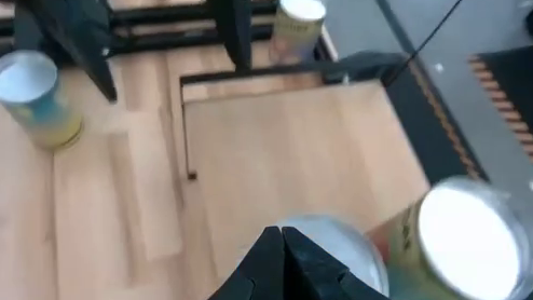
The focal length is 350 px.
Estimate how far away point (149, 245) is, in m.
0.401
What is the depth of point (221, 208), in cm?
27.5
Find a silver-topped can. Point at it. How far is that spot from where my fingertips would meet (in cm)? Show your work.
Where the fingertips would meet: at (285, 240), depth ≈ 10.9 cm
Silver-topped can: at (301, 12), depth ≈ 45.4 cm
Ahead = object depth - fingertip depth = 45.4 - 10.9 = 34.5 cm
Right of the fingertips ≈ 5.5 cm
Down from the fingertips ≈ -23.6 cm
Straight-line distance = √(ahead² + right² + down²) = √(34.5² + 5.5² + (-23.6)²) = 42.2 cm
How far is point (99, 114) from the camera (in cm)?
46.5
